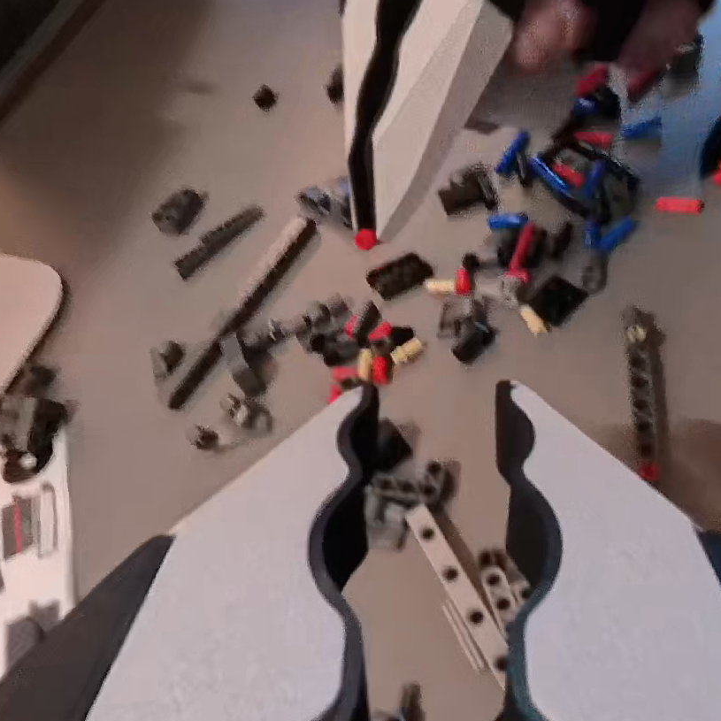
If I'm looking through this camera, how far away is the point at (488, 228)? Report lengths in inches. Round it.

About 12 in

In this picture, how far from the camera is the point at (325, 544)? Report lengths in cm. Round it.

About 9 cm

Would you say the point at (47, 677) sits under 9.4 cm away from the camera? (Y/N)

Y

